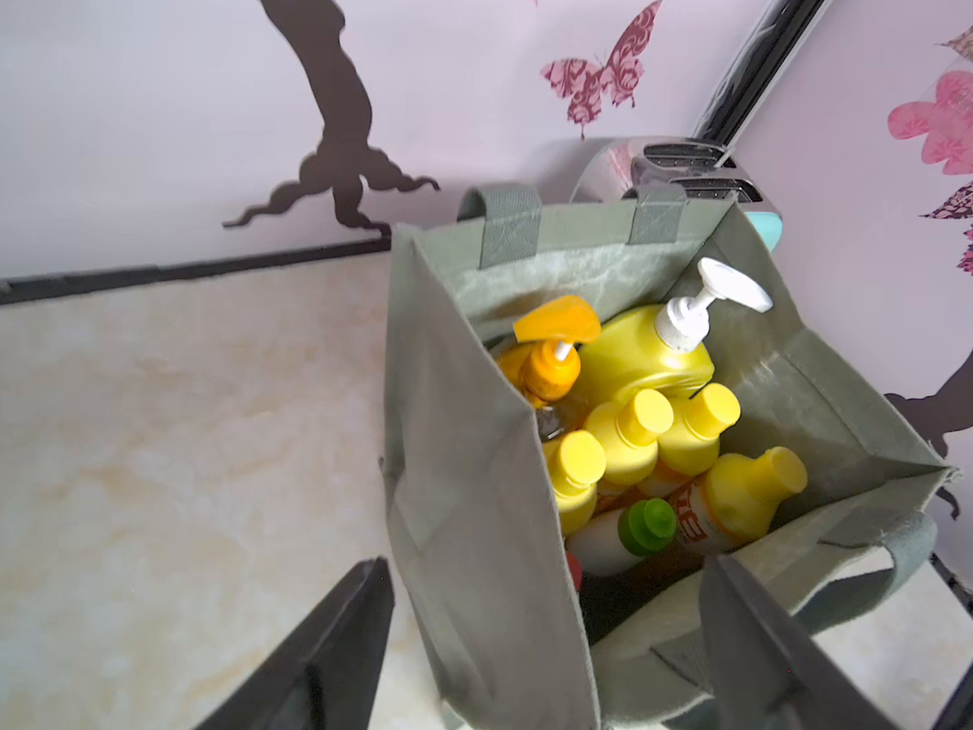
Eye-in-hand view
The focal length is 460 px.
Prompt: Looking at the image, how far left or right of the fingertips is the strap handle at (908,554)? I need it in cm. Answer in JSON. Positive means right.
Response: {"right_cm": 16.4}

Prompt: Give the along-axis distance from the fingertip plane to the white green-capped bottle at (643,527). I need it in cm. Answer in JSON.
Response: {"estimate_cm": 14.6}

Prompt: How far away along the pointing direction is the strap handle at (908,554) from the gripper fingertips? I need it in cm. Answer in JSON.
Response: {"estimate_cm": 7.7}

Prompt: Sideways move to line up with the white green-capped bottle at (643,527), please. I need it in cm. Answer in JSON. Use signs: + is right.
Response: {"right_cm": 6.5}

